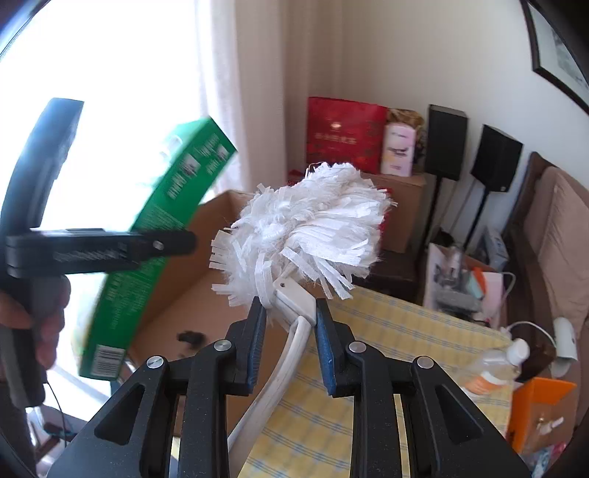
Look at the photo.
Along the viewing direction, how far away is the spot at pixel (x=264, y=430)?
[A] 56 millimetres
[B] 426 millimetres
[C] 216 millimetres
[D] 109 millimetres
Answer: [C] 216 millimetres
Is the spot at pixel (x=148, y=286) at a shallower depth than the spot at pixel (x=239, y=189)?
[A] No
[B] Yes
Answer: [B] Yes
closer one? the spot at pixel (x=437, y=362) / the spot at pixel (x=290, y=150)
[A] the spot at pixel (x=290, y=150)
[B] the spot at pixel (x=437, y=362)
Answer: [B] the spot at pixel (x=437, y=362)
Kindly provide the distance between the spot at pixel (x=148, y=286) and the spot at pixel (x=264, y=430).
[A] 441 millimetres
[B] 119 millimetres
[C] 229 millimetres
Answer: [C] 229 millimetres
